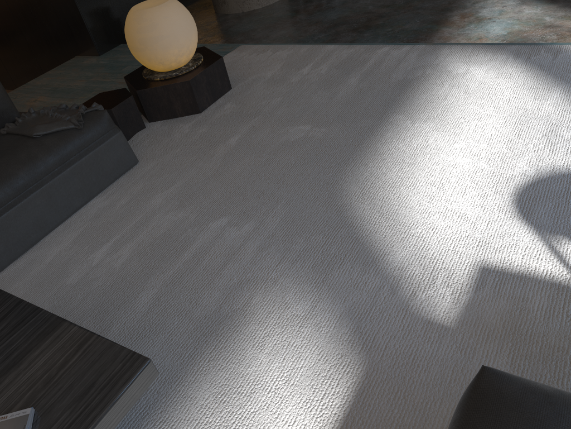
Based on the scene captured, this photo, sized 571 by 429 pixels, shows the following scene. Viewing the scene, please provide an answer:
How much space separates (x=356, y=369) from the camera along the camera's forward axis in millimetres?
1501

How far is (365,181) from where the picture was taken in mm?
2255

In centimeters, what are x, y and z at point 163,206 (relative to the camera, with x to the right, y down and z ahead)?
(-60, -4, 243)

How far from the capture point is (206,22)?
6.69 meters

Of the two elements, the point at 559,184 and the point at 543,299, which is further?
the point at 559,184

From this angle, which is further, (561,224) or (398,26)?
(398,26)

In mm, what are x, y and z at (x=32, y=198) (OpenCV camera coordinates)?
(-1205, -76, 2357)

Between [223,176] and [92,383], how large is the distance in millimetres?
1431

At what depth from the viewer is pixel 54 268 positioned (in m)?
2.22

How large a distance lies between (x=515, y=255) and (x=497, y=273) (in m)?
0.11

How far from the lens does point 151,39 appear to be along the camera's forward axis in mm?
3024

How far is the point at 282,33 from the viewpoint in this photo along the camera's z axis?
18.5 ft

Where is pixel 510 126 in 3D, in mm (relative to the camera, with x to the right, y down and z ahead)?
(1076, -420, 2364)

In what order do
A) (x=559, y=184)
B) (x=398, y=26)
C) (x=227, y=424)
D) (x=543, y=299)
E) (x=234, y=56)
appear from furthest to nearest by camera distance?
1. (x=398, y=26)
2. (x=234, y=56)
3. (x=559, y=184)
4. (x=543, y=299)
5. (x=227, y=424)

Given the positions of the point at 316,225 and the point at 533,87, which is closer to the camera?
the point at 316,225

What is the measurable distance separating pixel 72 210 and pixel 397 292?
172cm

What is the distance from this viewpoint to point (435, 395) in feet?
4.55

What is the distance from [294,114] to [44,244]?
152 centimetres

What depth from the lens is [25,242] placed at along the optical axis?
7.73ft

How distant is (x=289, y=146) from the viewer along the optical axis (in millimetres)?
2643

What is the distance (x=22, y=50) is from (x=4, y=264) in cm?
408

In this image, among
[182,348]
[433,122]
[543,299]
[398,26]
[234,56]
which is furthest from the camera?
[398,26]

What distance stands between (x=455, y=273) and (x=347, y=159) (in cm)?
90
